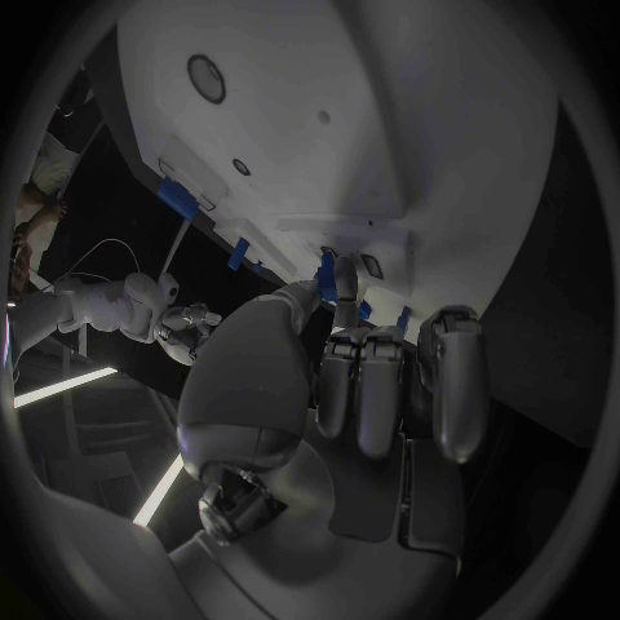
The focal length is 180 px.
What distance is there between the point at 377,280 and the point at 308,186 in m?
0.077

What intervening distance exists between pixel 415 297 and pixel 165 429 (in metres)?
2.521

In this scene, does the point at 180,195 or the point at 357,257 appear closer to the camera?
the point at 357,257

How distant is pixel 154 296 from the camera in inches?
10.76

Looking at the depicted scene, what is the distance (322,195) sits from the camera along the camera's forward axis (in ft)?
0.268

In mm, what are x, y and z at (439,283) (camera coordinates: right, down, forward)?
(82, -14, 96)

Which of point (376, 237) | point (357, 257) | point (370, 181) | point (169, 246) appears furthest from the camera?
point (169, 246)

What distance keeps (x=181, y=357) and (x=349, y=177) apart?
1.273 feet

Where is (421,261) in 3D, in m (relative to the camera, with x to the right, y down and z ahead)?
(0.065, -0.024, 0.092)

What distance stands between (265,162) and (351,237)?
60mm

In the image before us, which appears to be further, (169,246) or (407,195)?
(169,246)

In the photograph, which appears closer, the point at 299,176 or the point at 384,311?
the point at 299,176

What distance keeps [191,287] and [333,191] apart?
42.45 inches

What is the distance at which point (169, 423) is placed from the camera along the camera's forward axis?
1499mm

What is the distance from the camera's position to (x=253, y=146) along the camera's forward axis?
2.82 inches

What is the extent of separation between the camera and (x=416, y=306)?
0.467 feet

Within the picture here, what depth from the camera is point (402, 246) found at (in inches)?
3.18

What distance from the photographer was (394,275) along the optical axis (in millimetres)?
107

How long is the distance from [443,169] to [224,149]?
0.378ft

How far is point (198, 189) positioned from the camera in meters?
0.128

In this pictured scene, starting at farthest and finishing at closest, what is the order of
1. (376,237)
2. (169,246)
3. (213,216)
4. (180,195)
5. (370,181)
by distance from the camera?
1. (169,246)
2. (213,216)
3. (180,195)
4. (376,237)
5. (370,181)

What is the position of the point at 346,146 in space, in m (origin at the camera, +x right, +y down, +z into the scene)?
(0.012, -0.046, 0.051)

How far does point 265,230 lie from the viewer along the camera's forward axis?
198 mm
